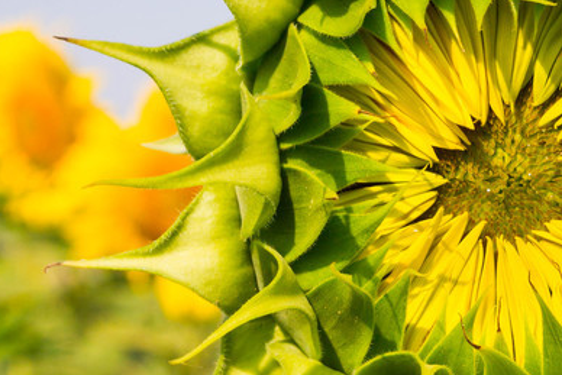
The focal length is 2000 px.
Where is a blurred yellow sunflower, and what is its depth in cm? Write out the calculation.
Pixel: (119, 203)
Edge pixels: (99, 116), (173, 319)
Span in the image = √((173 - 99)² + (319 - 116)²) = 216 px
Actual span ≈ 9.3 cm
Distance from the camera = focal length × actual span / span in the image = 2000 × 9.3 / 216 = 86.1 cm
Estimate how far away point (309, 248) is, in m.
0.33
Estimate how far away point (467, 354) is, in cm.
32.4
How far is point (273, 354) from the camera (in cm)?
32.3
